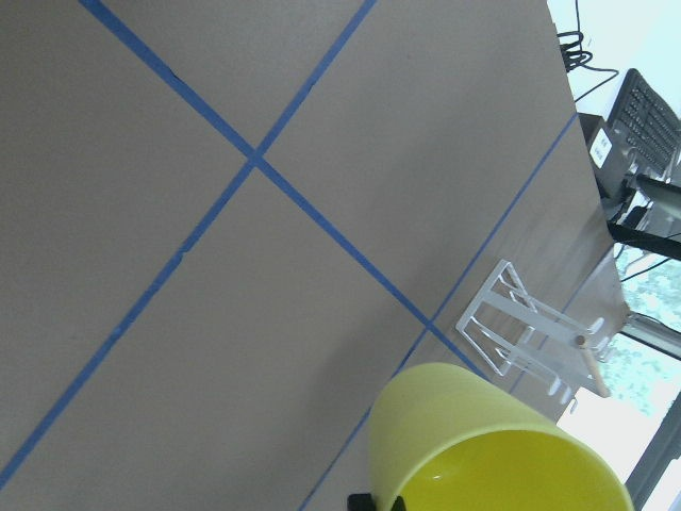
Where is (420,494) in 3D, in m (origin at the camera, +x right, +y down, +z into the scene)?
(0.033, 0.097, 0.203)

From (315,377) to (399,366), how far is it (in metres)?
0.15

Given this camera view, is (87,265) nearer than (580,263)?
Yes

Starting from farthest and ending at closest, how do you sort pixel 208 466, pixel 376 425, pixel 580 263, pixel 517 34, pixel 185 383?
pixel 580 263, pixel 517 34, pixel 208 466, pixel 185 383, pixel 376 425

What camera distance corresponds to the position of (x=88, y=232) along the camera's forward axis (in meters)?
0.37

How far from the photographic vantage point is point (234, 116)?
40.7 cm

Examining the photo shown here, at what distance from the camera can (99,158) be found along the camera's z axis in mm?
353

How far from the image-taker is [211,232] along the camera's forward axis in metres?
0.43

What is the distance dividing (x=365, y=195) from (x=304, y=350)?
7.41 inches

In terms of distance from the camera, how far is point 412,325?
68.5cm

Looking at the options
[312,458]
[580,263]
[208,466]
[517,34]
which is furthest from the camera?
[580,263]

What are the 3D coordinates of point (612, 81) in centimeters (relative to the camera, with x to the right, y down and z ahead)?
(55.3, -36.1, 100.6)

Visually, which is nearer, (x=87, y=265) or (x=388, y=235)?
(x=87, y=265)

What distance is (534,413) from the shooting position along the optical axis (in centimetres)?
16.3

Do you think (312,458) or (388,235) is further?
(312,458)

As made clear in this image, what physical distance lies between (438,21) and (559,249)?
0.54m

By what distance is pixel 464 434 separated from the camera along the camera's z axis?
0.15 metres

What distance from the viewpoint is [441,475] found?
20.4 cm

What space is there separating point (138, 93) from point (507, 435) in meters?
0.33

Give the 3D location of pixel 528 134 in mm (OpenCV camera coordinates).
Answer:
(264, -175, 698)

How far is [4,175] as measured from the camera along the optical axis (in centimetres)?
32.0

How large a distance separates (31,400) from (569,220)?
0.84m

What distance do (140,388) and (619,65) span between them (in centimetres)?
106.8
